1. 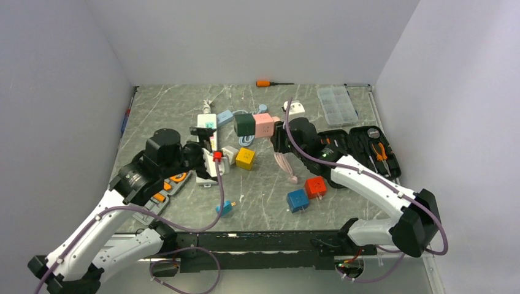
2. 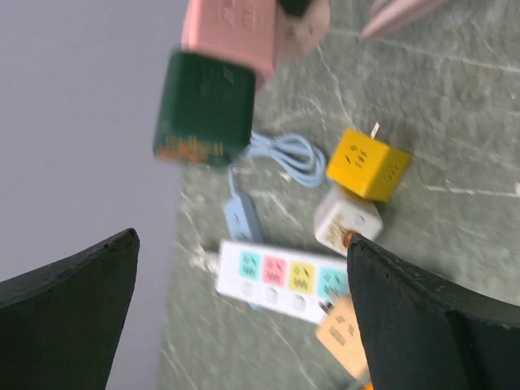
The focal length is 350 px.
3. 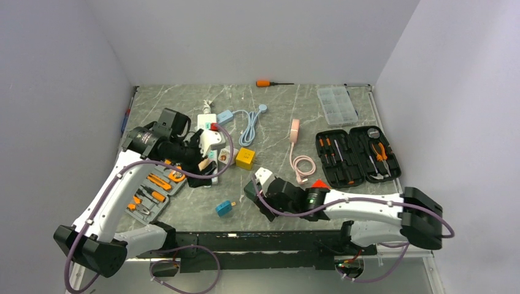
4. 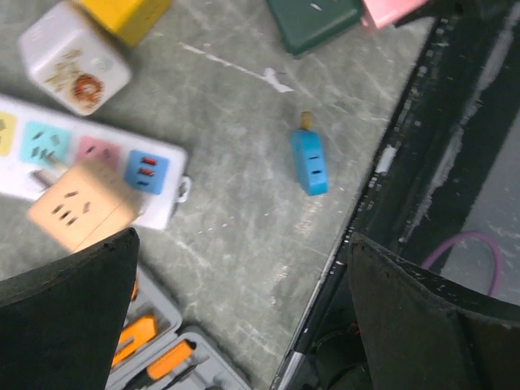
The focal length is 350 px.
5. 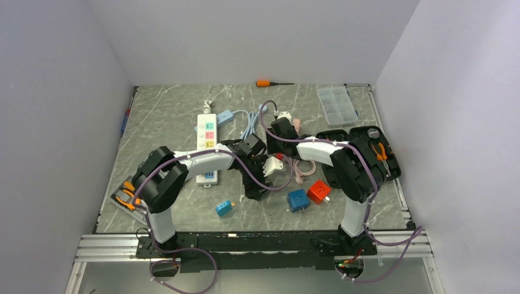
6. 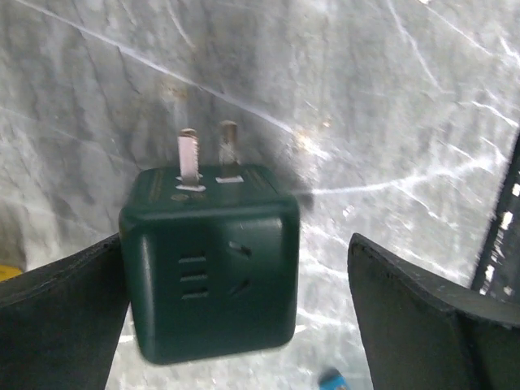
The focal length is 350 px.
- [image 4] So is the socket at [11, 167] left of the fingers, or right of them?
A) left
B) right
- A
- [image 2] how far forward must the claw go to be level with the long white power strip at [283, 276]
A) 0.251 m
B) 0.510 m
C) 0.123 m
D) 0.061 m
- C
